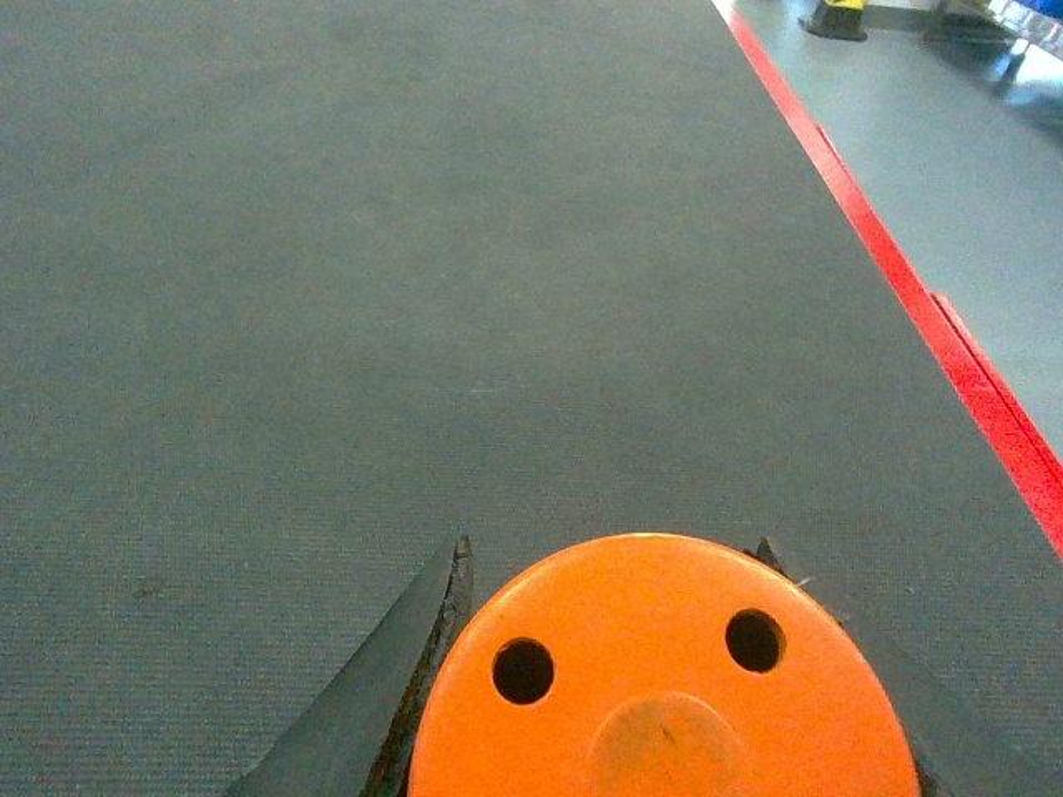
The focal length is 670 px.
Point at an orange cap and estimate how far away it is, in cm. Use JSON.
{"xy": [655, 664], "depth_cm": 6.5}
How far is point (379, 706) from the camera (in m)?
0.064
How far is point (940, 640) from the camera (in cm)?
26.9
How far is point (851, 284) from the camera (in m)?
0.449
